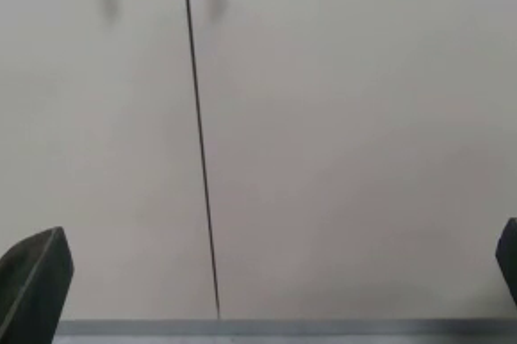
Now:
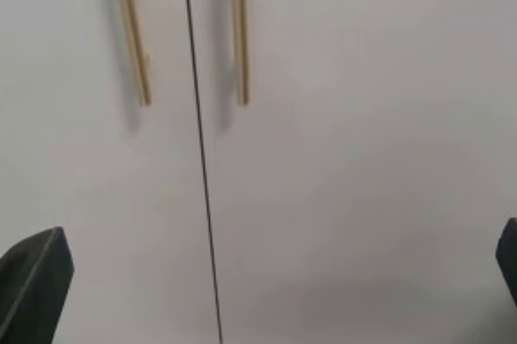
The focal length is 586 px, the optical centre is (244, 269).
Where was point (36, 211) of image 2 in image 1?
[0, 126]
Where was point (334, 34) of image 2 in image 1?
out of view
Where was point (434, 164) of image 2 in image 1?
[459, 62]
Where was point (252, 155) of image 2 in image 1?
[248, 51]
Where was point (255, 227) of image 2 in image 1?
[253, 146]
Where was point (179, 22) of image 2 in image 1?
out of view
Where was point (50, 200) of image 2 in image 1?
[16, 112]
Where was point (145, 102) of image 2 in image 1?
out of view
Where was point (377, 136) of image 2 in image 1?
[393, 23]
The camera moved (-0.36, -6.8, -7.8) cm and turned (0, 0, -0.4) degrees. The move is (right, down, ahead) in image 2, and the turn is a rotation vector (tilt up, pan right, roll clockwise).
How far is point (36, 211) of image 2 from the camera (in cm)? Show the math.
In image 1: (0, 126)
Lens distortion: small
Corrected for the turn = (0, 126) rotated by (0, 0, 0.4) degrees = (1, 124)
Shift in y = 124 − 211 = -87 px
Pixels from centre = 124 − 269 = -145 px
Depth = (focal length × move down − pixels from centre × move ahead) / shift = (586 × (-6.8) − (-145) × (-7.8)) / (-87) = (-3984.8 − 1131) / (-87) = -5115.8 / (-87) = 58.8 cm
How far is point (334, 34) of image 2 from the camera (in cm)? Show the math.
In image 1: out of view, so can't triangulate
Depth ≈ 45.1 cm
